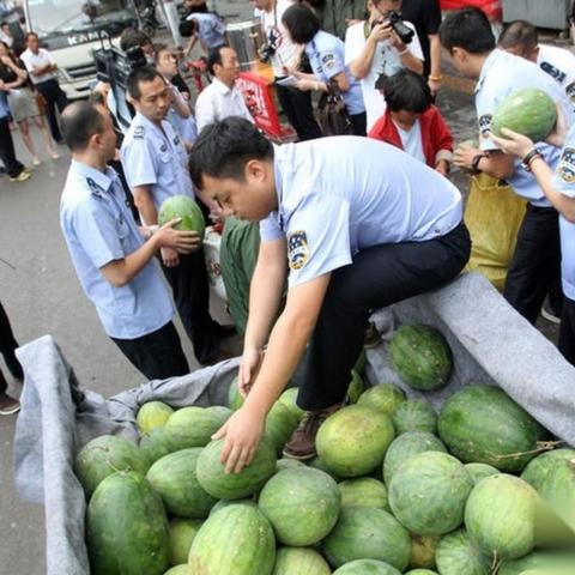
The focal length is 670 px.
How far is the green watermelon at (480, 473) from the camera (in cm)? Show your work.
Endpoints: (473, 482), (499, 470)
Real size ≈ 9.1 cm
Size in pixels = √((499 - 473)² + (482 - 470)²) = 29 px
Distance = focal length × real size / size in pixels = 670 × 9.1 / 29 = 210.2 cm
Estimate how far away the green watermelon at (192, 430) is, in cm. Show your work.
Endpoints: (163, 427), (226, 420)
Real size ≈ 24.5 cm
Size in pixels = √((226 - 163)² + (427 - 420)²) = 63 px
Distance = focal length × real size / size in pixels = 670 × 24.5 / 63 = 260.6 cm
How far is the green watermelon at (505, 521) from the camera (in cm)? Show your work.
Endpoints: (501, 473), (501, 559)
Real size ≈ 23.9 cm
Size in pixels = 559 - 473 = 86 px
Distance = focal length × real size / size in pixels = 670 × 23.9 / 86 = 186.2 cm
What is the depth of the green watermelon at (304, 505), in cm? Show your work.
Endpoints: (258, 504), (341, 504)
Real size ≈ 25.6 cm
Size in pixels = 341 - 258 = 83 px
Distance = focal length × real size / size in pixels = 670 × 25.6 / 83 = 206.7 cm
